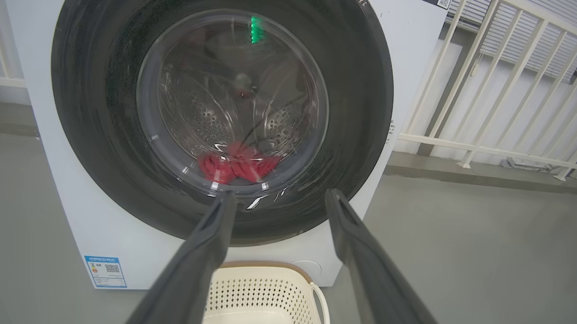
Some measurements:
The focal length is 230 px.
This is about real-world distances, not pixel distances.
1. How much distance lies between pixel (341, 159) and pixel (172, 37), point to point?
31.6 cm
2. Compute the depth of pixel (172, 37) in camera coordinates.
31.3 cm
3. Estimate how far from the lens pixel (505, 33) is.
123.4 cm
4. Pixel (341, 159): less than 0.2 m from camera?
no
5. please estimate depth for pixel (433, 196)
122.5 cm
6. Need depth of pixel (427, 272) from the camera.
76.1 cm
